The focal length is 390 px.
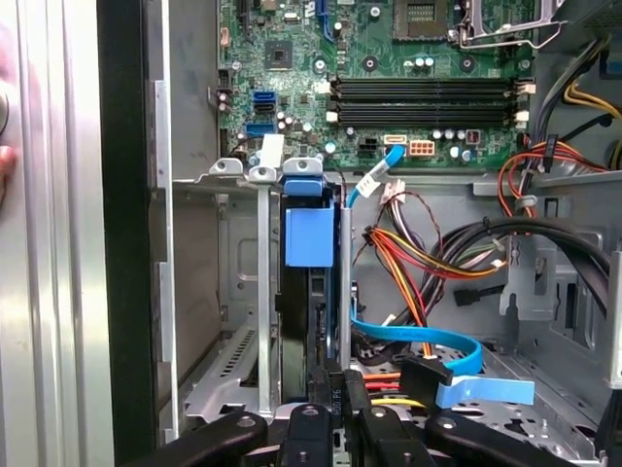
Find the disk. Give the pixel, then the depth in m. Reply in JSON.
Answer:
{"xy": [309, 322], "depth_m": 0.180}

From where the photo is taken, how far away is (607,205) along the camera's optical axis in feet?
0.705

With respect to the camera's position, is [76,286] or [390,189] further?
[76,286]

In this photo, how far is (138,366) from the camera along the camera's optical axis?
16.4cm

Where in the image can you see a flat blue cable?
(408, 334)

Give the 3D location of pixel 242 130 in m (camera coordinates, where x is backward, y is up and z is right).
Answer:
(-0.307, 0.086, -0.055)

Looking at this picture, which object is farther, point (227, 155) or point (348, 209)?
point (227, 155)

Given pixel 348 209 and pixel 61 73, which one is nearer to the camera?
pixel 348 209

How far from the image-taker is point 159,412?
169 mm

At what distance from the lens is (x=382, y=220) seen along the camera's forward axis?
318 mm

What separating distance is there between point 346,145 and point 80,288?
0.268 meters

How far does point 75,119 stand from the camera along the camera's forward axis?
13.08 inches

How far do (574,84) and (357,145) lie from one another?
0.530 ft

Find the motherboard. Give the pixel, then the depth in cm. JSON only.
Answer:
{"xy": [389, 58], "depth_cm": 29.9}

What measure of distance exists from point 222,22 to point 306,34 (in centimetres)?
6.8

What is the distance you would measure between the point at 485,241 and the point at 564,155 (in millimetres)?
82

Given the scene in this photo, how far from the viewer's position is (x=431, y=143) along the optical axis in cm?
29.2

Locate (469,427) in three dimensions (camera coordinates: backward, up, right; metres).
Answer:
(-0.103, -0.051, 0.043)

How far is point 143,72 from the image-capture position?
0.154 meters

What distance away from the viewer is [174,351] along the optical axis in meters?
0.169
